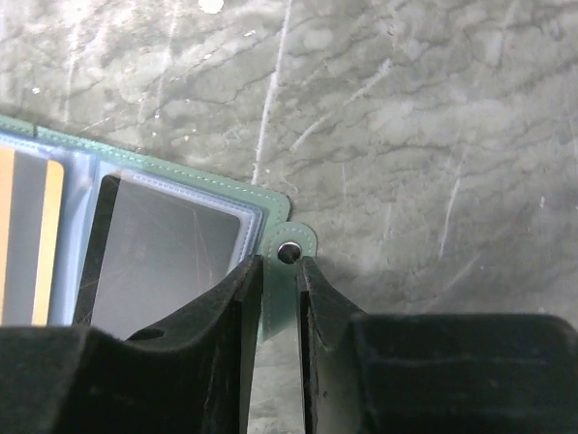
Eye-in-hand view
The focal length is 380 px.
<question>depth check: the spot at pixel column 207, row 378 vs the spot at pixel column 424, row 200, which is farther</question>
<answer>spot at pixel column 424, row 200</answer>
<question>Give me the depth of the spot at pixel column 338, row 109. Answer in cm. Number only.</question>
<answer>13.9</answer>
<question>Given 20 cm, is the spot at pixel column 195, row 189 nearer the camera than that? (yes/no)</question>
<answer>Yes.</answer>
<question>Work out how far the spot at pixel column 535, row 393 is from the camera's viewpoint. Answer in cm. Number only.</question>
<answer>2.9</answer>
<question>What's the camera's distance to the spot at pixel column 196, row 285 (cm)? Number only.</question>
<answer>15.8</answer>
<question>What distance separates the spot at pixel column 117, row 244 from the camera (cm)? Number only.</question>
<answer>15.6</answer>
<question>Length of the straight line joining the spot at pixel column 207, row 378 and the spot at pixel column 338, row 109 (cm)? Number only.</question>
<answer>10.7</answer>
